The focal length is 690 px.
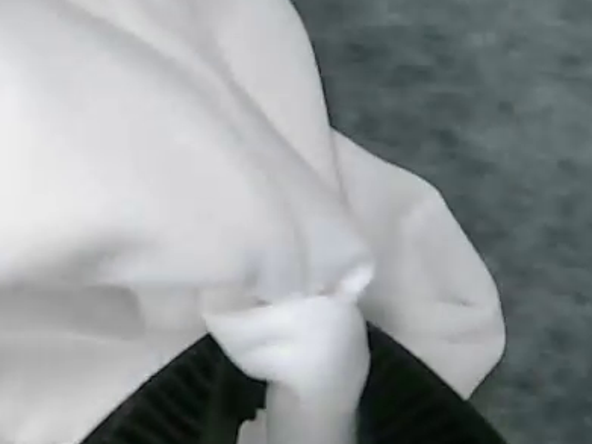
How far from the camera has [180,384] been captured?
111 mm

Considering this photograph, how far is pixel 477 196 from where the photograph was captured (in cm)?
13.9

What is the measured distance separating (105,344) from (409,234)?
65mm

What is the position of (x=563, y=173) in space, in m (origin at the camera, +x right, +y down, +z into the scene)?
(0.054, -0.010, 0.139)

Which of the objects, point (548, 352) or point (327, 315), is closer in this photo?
point (327, 315)

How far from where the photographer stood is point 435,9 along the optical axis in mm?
133

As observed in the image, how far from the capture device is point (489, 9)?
133 mm

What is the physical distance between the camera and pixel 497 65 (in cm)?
13.5

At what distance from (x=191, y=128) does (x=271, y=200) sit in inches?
0.75

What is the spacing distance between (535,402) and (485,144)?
57 mm

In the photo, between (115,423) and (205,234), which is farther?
(205,234)

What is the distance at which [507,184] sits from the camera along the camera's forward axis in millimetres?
139

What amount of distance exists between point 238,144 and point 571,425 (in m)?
0.095

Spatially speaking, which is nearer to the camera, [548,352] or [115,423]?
[115,423]

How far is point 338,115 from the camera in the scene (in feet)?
0.444

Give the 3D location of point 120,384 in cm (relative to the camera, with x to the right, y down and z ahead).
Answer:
(-3.6, 3.3, 14.0)

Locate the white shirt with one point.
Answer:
(58, 137)

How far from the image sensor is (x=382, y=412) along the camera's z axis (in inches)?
4.14
